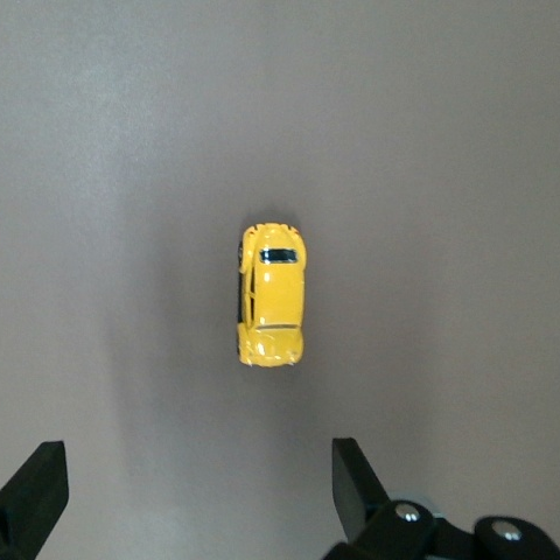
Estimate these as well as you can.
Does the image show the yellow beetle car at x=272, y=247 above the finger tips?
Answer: Yep.
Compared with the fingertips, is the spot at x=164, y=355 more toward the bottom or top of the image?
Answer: Top.
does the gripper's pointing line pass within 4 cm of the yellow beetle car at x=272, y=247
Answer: nope
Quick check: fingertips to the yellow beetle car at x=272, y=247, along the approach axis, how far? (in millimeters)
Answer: Approximately 160 mm.
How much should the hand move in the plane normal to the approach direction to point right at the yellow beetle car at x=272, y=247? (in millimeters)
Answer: 42 mm to the right / 65 mm up.
